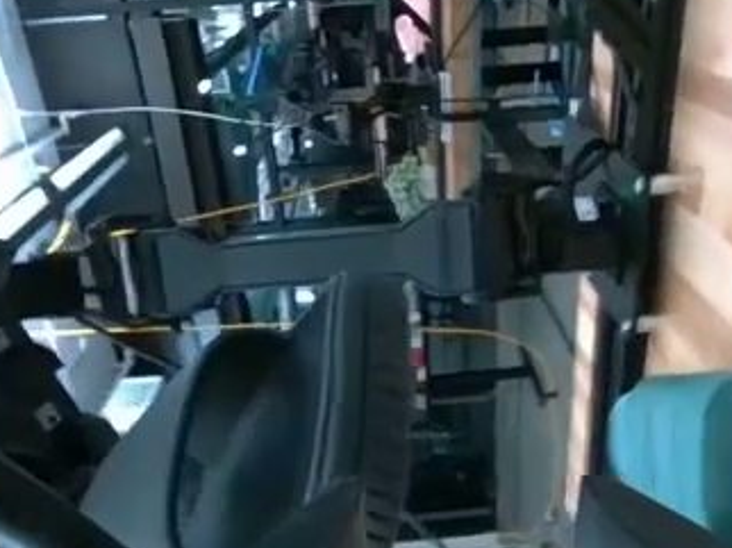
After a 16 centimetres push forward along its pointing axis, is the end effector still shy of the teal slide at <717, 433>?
yes

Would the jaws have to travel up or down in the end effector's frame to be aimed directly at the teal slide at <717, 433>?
You'd move down.

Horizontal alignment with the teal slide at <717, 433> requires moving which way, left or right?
Hmm, right.

